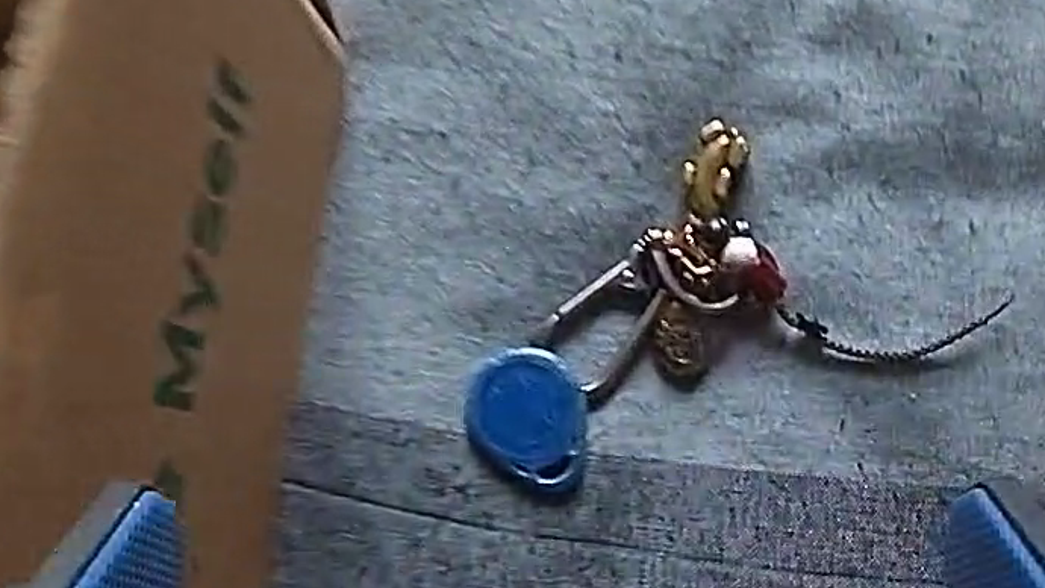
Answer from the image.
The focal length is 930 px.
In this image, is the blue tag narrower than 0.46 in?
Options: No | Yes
No
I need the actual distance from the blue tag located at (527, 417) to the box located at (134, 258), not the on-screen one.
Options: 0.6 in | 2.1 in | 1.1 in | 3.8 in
3.8 in
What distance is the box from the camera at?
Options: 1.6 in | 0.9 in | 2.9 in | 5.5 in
5.5 in
